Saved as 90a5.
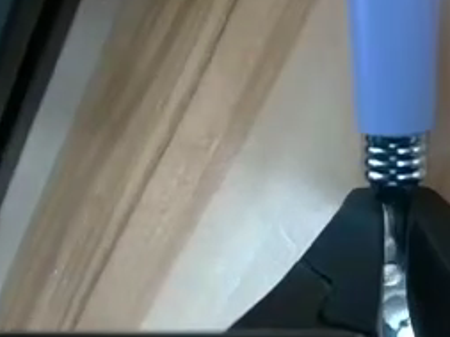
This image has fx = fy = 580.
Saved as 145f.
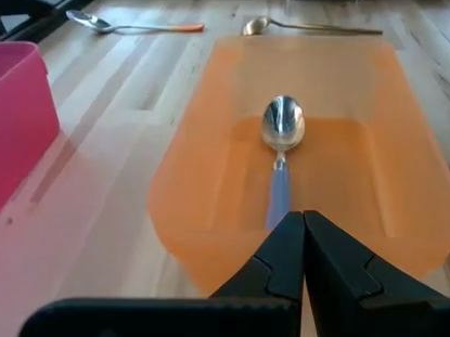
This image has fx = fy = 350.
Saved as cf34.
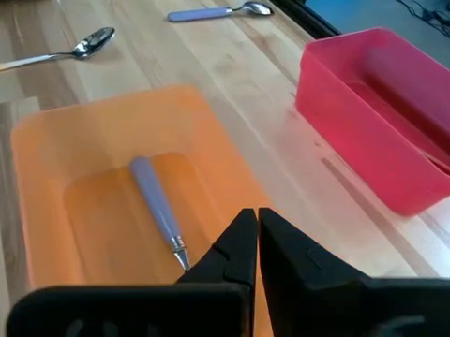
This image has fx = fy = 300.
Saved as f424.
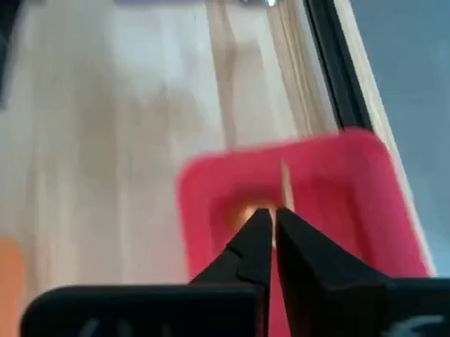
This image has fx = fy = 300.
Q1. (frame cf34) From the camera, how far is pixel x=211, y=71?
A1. 0.360 m.

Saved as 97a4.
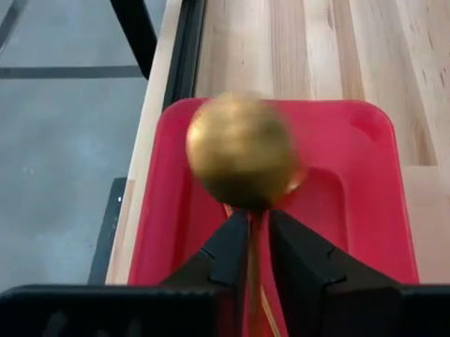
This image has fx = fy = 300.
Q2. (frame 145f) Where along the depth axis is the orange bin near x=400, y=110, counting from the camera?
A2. 0.202 m.

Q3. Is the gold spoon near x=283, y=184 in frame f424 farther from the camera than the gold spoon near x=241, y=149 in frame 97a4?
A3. Yes.

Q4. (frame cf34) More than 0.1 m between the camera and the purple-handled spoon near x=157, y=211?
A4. Yes.

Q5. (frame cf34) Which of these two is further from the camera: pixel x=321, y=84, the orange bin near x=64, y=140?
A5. Pixel x=321, y=84.

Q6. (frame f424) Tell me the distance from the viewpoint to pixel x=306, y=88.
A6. 0.262 m.

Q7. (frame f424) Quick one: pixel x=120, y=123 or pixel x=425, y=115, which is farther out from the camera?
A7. Pixel x=425, y=115.

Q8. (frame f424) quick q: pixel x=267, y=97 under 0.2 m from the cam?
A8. No.

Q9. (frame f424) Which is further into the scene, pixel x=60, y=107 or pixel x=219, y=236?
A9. Pixel x=60, y=107.

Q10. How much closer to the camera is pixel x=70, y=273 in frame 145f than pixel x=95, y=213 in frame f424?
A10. 0.032 m.

